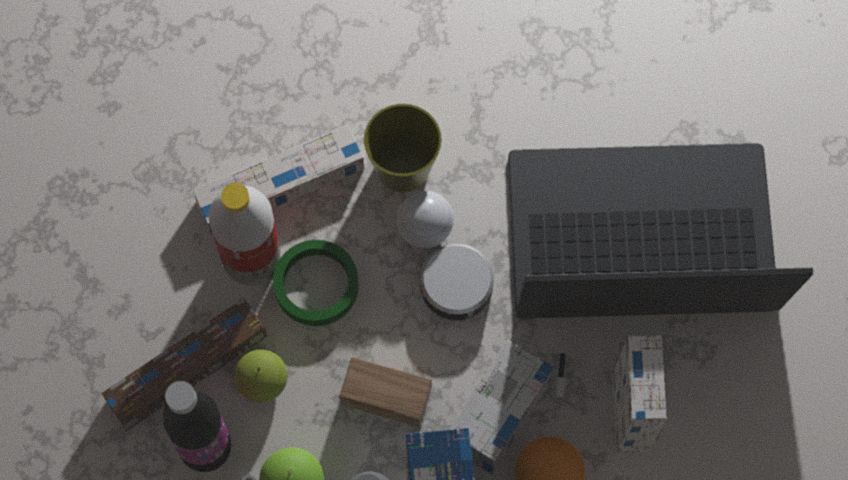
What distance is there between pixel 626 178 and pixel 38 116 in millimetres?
709

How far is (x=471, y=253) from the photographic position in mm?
2143

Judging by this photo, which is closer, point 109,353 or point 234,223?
point 234,223

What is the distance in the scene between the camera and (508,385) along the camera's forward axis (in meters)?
2.05

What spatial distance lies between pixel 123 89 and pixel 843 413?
934 millimetres

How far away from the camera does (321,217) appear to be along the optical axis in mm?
2195

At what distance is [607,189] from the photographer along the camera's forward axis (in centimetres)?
219.4

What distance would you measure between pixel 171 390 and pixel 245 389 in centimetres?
20.2

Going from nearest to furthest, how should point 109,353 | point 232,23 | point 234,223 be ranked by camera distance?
point 234,223, point 109,353, point 232,23

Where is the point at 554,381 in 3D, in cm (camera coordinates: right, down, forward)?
(15.0, 16.2, 213.0)

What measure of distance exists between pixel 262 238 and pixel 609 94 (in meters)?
0.48

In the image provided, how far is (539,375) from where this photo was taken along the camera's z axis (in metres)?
2.05

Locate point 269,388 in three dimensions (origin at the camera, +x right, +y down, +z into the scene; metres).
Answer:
(-0.173, 0.166, 2.078)

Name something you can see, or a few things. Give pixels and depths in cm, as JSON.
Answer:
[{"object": "bottle", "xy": [245, 234], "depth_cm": 202.1}, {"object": "box", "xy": [292, 170], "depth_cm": 217.3}]

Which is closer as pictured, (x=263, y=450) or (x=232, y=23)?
(x=263, y=450)

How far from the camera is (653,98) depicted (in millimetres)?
2246

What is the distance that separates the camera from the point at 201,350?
2102 mm

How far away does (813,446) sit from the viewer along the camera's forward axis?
2.11 m
